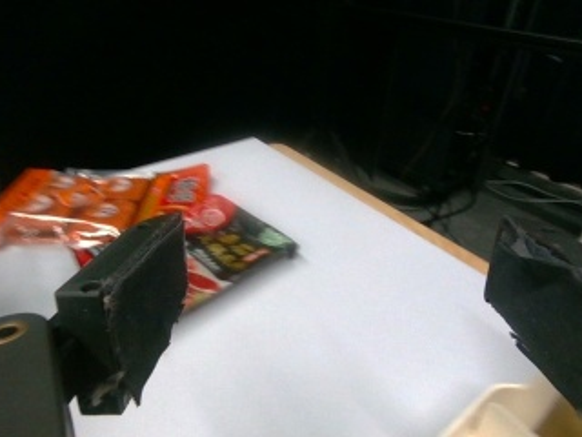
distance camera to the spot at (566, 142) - 73.2in
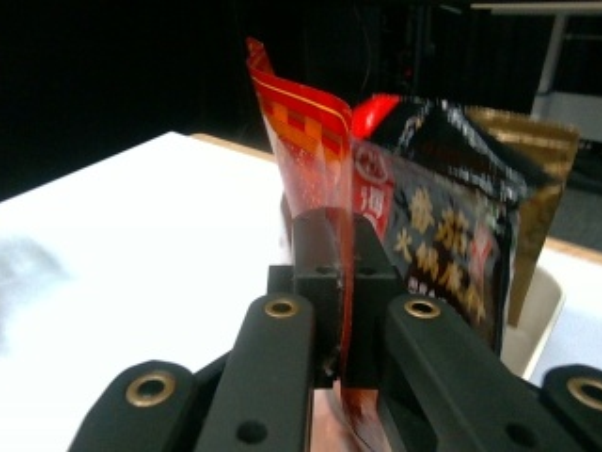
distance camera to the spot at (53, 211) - 23.1in
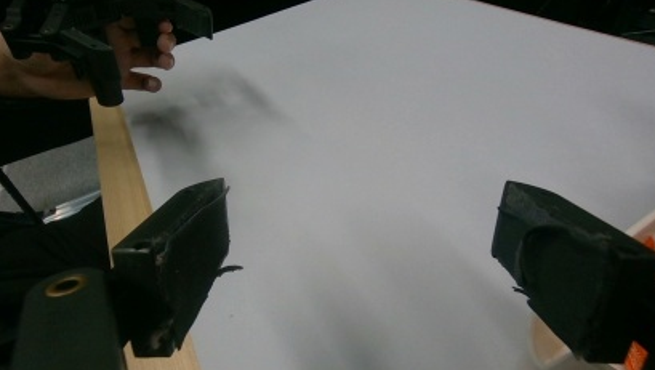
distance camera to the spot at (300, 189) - 11.0in
